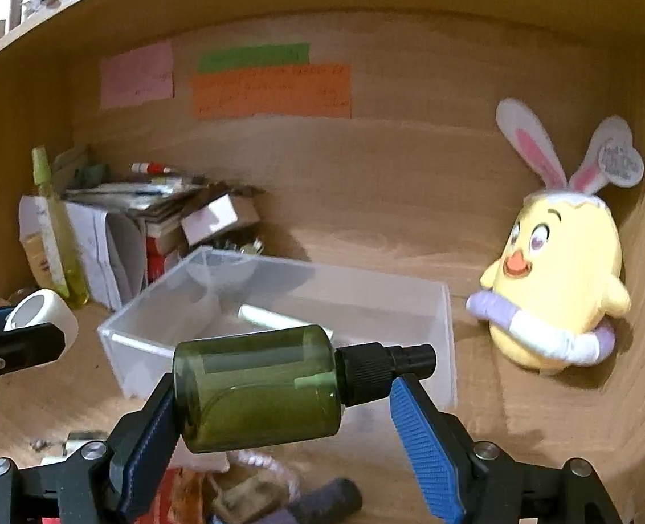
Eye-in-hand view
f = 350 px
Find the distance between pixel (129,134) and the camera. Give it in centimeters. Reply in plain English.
The camera is separated from pixel (129,134) by 45.4 centimeters.
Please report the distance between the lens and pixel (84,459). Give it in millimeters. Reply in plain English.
Pixel (84,459) has a depth from the camera of 57 millimeters.
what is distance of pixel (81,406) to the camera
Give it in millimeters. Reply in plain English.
In this image, the depth of pixel (81,406) is roughly 243 millimeters.
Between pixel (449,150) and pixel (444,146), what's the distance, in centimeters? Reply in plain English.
The direct distance between pixel (449,150) and pixel (444,146) works out to 0.7 centimeters.
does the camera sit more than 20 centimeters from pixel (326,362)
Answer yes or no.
No.
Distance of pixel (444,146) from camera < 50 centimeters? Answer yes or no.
Yes.
